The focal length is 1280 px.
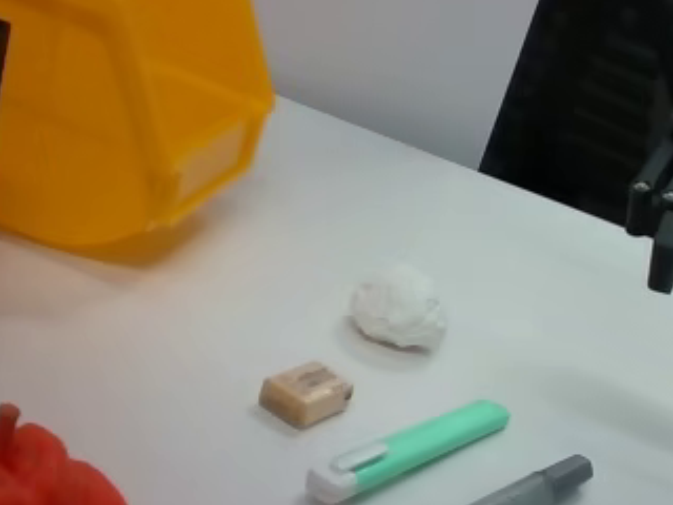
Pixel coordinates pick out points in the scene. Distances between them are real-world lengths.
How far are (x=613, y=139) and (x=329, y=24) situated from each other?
917 mm

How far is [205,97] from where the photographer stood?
0.637 meters

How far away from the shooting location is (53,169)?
54.1 cm

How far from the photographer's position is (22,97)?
1.751 feet

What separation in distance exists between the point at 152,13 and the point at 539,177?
1.199 meters

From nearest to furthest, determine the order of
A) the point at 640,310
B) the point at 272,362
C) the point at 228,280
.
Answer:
the point at 272,362, the point at 228,280, the point at 640,310

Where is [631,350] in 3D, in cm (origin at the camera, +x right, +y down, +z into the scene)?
(15.1, 5.0, 64.6)

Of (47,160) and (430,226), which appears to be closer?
(47,160)

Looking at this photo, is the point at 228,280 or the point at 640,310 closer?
the point at 228,280

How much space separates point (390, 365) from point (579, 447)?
88mm

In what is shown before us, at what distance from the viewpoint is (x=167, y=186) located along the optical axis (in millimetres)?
529

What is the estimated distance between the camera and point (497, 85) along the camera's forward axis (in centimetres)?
88.4

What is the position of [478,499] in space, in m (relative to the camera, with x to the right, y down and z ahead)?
(0.050, 0.088, 0.448)

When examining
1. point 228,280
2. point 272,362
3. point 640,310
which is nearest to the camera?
point 272,362

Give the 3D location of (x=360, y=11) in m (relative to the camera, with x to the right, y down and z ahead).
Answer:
(0.017, -0.165, 0.881)

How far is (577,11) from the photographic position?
1.773 m

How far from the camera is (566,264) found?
0.737 m

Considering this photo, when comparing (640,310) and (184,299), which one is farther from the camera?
(640,310)

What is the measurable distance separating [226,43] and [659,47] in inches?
47.03

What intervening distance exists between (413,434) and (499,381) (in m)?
0.099

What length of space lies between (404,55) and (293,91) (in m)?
0.083

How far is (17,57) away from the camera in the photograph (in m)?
0.528

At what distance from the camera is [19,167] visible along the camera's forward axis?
1.790ft
